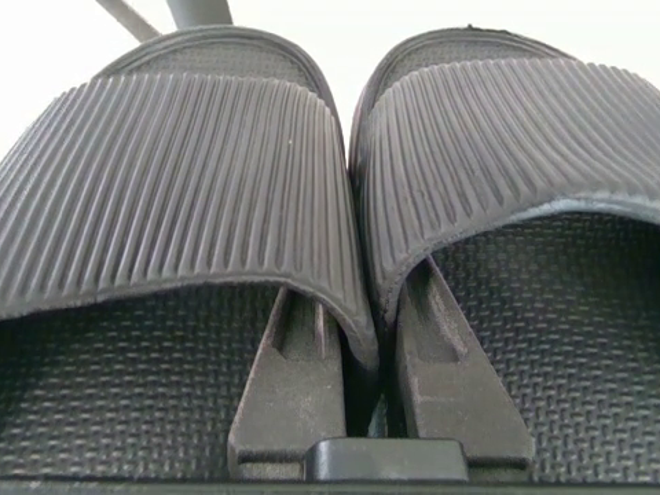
I'd like the distance from the camera to the spot at column 543, row 308.
1: 11 cm
2: 5 cm
Answer: 1
From the camera, how far is the spot at column 510, row 321?
1: 5 cm
2: 10 cm
3: 20 cm
4: 38 cm
Answer: 2
is the spot at column 503, row 260 behind the spot at column 283, row 55 depth-wise
1: No
2: Yes
Answer: 1
